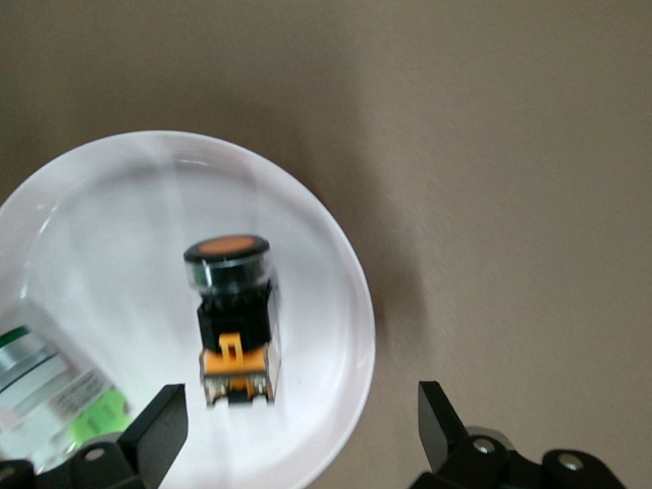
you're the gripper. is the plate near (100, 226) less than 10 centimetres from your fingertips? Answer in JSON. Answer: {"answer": false}
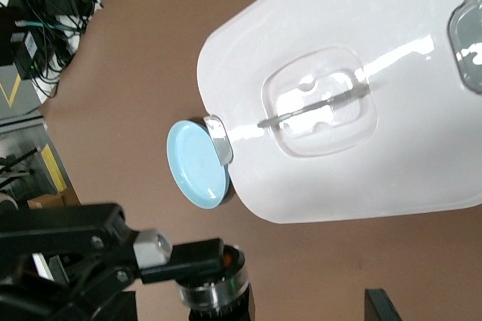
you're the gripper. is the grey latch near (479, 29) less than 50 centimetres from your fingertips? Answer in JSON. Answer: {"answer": true}
